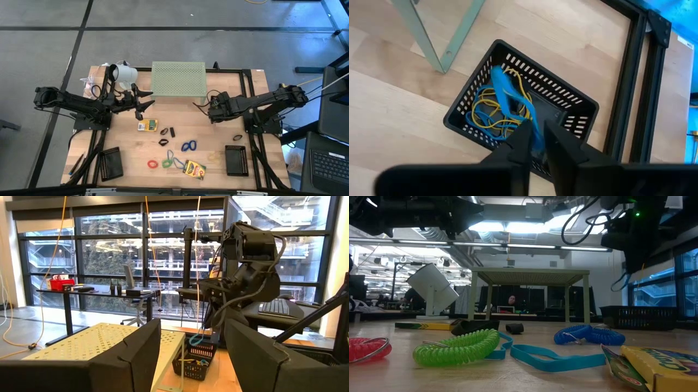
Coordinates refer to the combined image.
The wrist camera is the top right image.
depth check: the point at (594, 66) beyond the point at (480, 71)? Yes.
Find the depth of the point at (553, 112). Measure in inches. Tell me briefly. It's about 10.4 inches away.
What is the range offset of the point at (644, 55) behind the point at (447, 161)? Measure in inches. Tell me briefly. 4.9 inches more distance.
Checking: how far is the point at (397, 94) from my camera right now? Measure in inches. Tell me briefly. It's 8.3 inches away.
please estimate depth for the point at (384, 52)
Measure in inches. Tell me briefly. I'd say 8.5 inches.
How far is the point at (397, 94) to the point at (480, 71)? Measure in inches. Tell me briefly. About 4.2 inches, straight-line.
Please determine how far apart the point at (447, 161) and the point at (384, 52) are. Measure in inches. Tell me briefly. approx 6.0 inches
